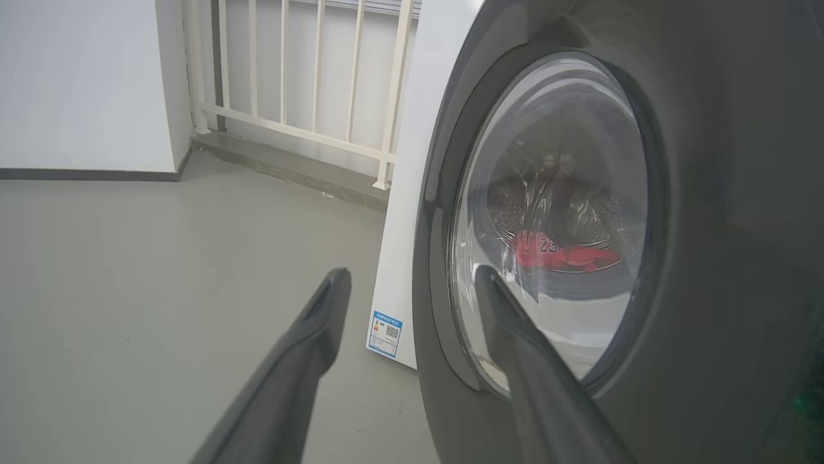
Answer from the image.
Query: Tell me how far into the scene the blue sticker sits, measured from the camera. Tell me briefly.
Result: Measured from the camera, the blue sticker is 703 mm away.
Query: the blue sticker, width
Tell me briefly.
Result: The real width of the blue sticker is roughly 73 mm.
